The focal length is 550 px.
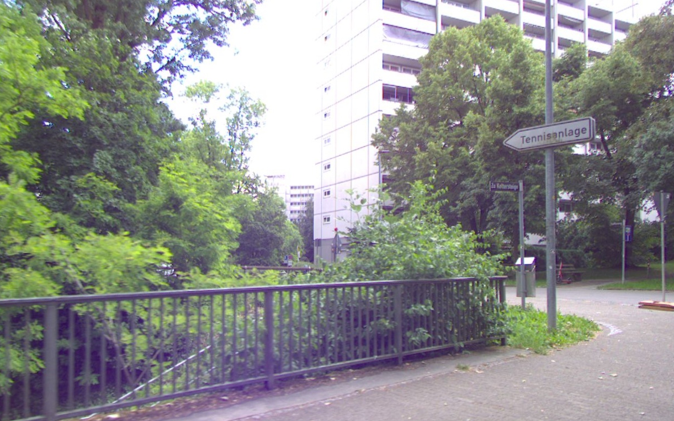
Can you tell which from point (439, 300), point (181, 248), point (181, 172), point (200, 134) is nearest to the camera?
point (439, 300)

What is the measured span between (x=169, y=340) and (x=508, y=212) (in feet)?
68.9

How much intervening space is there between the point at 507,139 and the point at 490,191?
22104 millimetres

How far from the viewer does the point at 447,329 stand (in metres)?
7.50

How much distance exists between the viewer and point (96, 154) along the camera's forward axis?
44.1 feet

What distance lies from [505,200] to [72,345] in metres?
23.5

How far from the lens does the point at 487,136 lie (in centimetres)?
2977

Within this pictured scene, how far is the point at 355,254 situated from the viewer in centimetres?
837

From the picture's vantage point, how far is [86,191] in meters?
12.9

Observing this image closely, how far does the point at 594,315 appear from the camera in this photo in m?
11.7

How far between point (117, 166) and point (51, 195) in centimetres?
181

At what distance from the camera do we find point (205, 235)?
43.3 ft

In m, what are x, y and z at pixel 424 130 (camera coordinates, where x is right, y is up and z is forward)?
(5.88, 5.24, 39.27)

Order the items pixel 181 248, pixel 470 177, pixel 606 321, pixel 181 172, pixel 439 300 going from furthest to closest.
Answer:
1. pixel 470 177
2. pixel 181 172
3. pixel 181 248
4. pixel 606 321
5. pixel 439 300

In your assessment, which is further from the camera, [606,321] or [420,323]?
[606,321]

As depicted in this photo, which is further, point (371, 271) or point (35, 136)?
point (35, 136)

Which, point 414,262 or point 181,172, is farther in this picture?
point 181,172

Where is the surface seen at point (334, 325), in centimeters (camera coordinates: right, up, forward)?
(-4, -139, 690)

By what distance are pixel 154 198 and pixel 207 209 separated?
82.5 inches

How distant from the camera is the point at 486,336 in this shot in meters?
7.95

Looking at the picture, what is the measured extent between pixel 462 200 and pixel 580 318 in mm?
21578

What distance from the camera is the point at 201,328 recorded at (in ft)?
46.8

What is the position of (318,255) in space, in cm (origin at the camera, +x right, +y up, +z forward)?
(-29, -65, 823)
